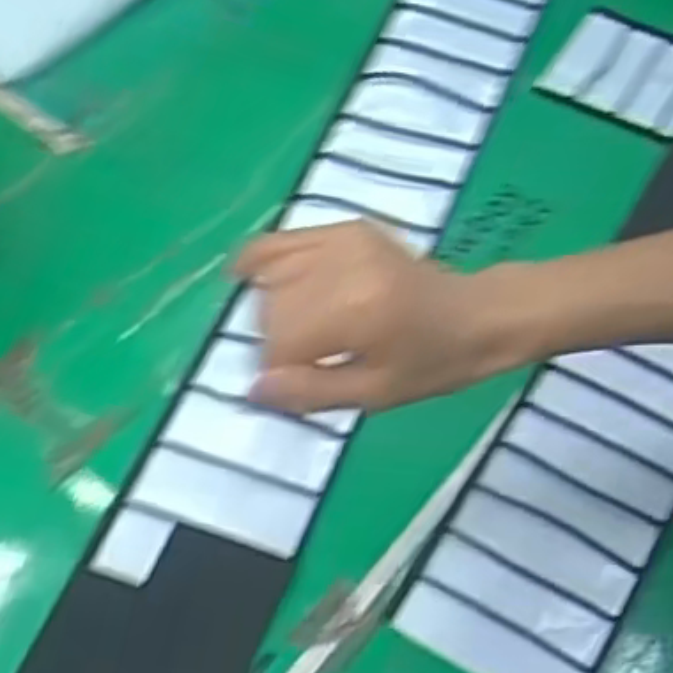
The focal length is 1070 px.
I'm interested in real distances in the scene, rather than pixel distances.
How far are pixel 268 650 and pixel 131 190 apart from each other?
32.2 cm

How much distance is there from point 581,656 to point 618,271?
0.18 meters

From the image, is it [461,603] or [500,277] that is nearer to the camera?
[500,277]

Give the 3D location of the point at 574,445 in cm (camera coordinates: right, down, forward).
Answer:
(12.5, 5.7, 55.7)

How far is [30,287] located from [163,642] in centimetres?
25.1

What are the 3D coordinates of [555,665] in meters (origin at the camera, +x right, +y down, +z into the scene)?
(0.101, 0.152, 0.491)

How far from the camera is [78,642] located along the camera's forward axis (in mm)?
499

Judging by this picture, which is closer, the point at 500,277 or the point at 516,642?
the point at 500,277

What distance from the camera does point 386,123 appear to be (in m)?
0.69

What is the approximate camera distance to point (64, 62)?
722 mm

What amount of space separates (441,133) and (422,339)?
309mm

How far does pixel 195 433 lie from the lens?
561 millimetres

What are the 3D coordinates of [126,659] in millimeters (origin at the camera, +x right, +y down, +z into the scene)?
(-97, 150, 497)

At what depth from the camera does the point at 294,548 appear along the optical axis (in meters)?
0.52

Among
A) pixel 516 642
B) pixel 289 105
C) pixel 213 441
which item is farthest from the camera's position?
pixel 289 105

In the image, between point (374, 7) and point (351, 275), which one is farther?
point (374, 7)

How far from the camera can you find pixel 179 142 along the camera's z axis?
70.6 cm

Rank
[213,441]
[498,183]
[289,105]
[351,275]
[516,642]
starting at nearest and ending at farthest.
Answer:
[351,275]
[516,642]
[213,441]
[498,183]
[289,105]

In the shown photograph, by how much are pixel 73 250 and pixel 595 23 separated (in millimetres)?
395

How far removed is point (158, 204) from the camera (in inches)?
27.03

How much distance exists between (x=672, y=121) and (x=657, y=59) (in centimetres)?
6.5

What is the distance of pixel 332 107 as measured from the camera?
716mm

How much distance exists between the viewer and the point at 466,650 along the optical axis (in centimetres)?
49.7
